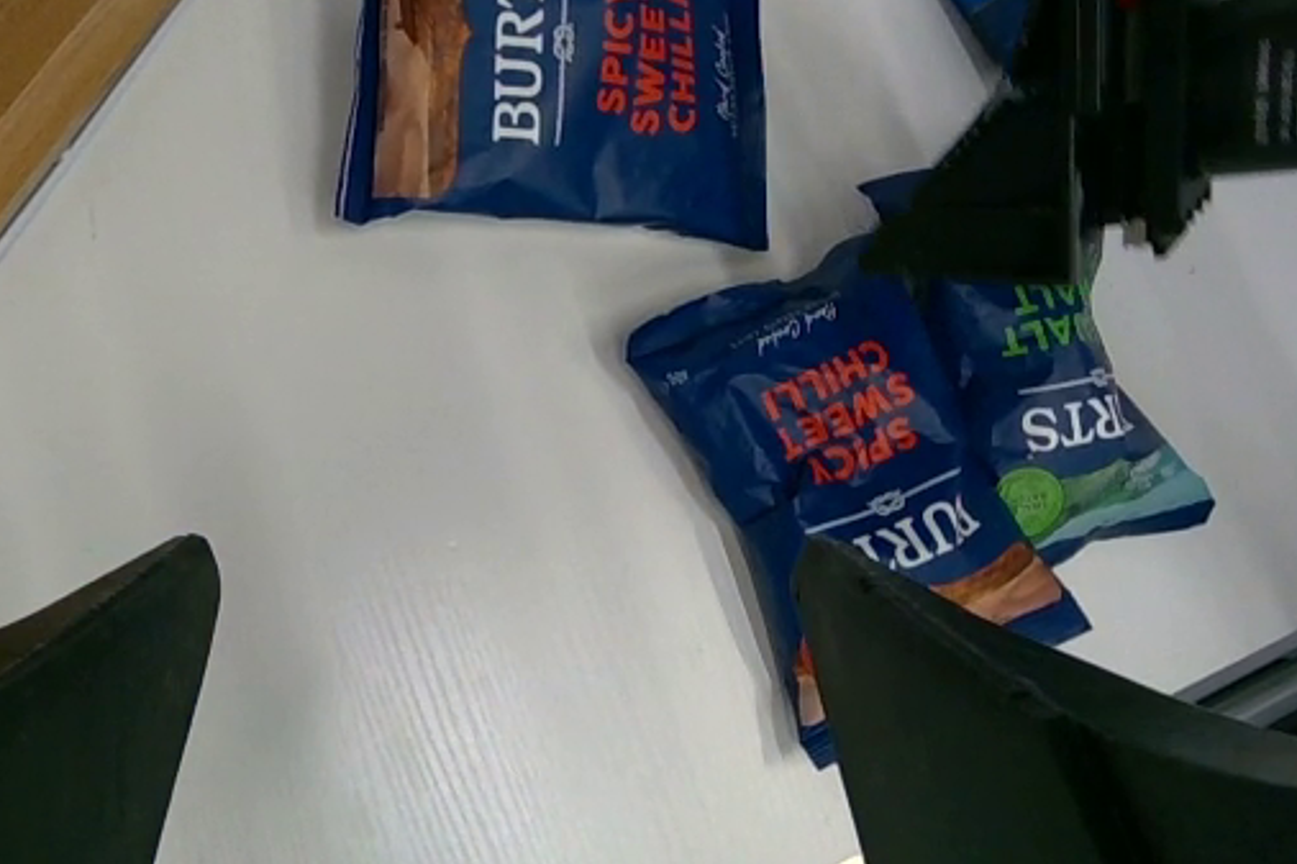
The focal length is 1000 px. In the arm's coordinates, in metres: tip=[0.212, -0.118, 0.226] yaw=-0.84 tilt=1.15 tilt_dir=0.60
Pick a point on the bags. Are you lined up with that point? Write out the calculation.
Bags: at (560, 52)
Going straight down, the gripper lands at: (332, 637)
Gap right in the picture ≈ 0.066 m
Gap up in the picture ≈ 0.220 m
Picture right, in the arm's axes = (cos(yaw), sin(yaw)) = (cos(-0.84), sin(-0.84)) = (0.667, -0.745)
Picture up, in the arm's axes = (-sin(yaw), cos(yaw)) = (0.745, 0.667)
Move = gap right · picture right + gap up · picture up = 0.066 · (0.667, -0.745) + 0.220 · (0.745, 0.667) = (0.208, 0.098) m
Goal = tip + move = (0.212, -0.118) + (0.208, 0.098) = (0.420, -0.020) m
Distance to move = √(0.208² + 0.098²) = 0.230 m
Lined up (within 0.02 m)? 0.230 ≥ 0.02, so no
